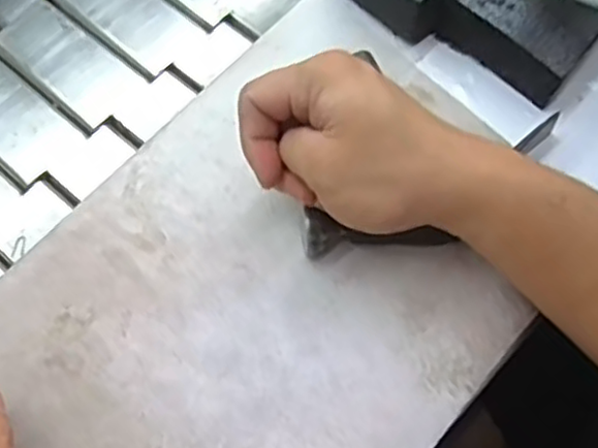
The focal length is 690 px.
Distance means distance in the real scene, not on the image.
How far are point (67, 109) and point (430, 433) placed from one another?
1.160 ft

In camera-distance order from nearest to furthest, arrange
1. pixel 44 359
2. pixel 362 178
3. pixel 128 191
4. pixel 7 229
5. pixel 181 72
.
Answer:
1. pixel 362 178
2. pixel 44 359
3. pixel 128 191
4. pixel 7 229
5. pixel 181 72

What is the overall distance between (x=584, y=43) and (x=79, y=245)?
1.077ft

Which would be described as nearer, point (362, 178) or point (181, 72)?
point (362, 178)

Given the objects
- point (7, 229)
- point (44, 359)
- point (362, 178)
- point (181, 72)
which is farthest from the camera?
point (181, 72)

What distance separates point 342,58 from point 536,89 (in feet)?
0.53

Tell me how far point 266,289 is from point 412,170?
11.4cm

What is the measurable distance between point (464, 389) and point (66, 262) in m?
0.24

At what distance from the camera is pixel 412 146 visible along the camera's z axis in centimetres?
33.3

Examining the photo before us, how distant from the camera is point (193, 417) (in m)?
0.36

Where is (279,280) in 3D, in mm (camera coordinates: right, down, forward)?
(-12, 34, 399)

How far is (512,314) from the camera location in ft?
1.29

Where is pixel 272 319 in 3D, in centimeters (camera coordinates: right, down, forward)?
(-1.6, 5.6, 38.9)

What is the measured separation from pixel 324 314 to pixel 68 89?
28.3cm

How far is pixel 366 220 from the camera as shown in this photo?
1.145ft

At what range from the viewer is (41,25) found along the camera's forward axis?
1.840ft

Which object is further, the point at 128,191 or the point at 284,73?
the point at 128,191

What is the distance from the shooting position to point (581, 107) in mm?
457

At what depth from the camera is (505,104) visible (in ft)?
1.50

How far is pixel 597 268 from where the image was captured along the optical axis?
13.27 inches

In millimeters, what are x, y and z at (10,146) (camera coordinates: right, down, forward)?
(-213, -55, 508)

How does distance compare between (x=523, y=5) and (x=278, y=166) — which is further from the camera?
(x=523, y=5)

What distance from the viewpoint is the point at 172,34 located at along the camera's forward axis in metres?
0.56
